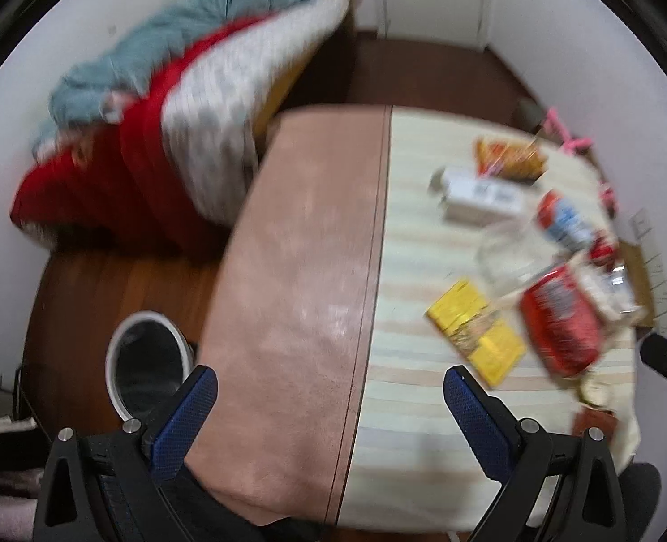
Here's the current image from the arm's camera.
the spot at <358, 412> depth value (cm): 21.4
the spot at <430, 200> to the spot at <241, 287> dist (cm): 23.4
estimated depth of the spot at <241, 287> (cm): 28.0
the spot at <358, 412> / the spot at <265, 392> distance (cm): 8.7
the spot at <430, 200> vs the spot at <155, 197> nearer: spot at <430, 200>
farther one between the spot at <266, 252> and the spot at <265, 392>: spot at <266, 252>
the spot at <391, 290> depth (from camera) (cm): 25.9
